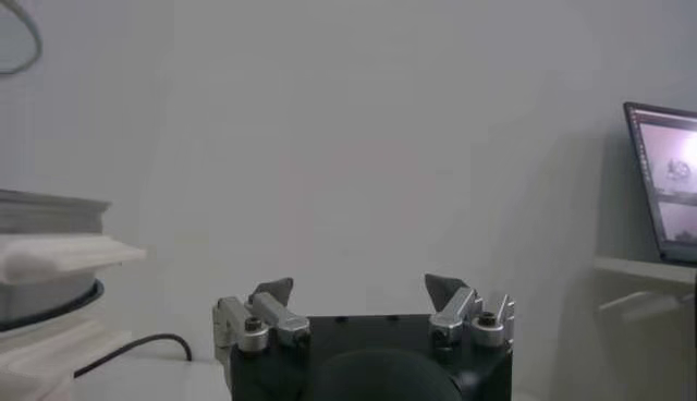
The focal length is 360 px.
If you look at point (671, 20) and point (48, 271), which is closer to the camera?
point (48, 271)

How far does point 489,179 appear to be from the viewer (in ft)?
1.857

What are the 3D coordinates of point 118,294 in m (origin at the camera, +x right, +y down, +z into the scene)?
(-0.340, 0.128, 0.519)

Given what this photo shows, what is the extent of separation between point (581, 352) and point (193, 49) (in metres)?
0.767

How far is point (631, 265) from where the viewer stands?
484mm

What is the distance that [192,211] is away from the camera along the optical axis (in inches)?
20.90

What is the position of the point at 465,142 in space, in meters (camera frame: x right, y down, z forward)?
(0.180, -0.102, 0.565)

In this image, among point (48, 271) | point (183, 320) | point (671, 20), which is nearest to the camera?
point (48, 271)

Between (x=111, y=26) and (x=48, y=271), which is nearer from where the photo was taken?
(x=48, y=271)

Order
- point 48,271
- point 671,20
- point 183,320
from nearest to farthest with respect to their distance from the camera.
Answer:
1. point 48,271
2. point 183,320
3. point 671,20

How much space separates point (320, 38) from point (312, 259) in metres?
0.340

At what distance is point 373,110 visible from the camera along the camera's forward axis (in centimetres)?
55.6

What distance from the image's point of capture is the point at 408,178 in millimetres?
556

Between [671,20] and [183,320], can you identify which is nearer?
[183,320]

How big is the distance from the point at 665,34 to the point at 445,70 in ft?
1.285

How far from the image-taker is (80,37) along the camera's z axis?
532 millimetres

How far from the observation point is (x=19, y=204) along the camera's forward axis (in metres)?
0.193

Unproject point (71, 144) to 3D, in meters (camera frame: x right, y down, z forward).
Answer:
(-0.414, -0.093, 0.526)

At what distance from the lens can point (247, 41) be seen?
0.546 m

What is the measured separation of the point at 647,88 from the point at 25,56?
983 mm

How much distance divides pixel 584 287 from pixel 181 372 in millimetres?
617

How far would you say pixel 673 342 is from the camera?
58.0 cm

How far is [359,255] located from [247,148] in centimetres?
23.3
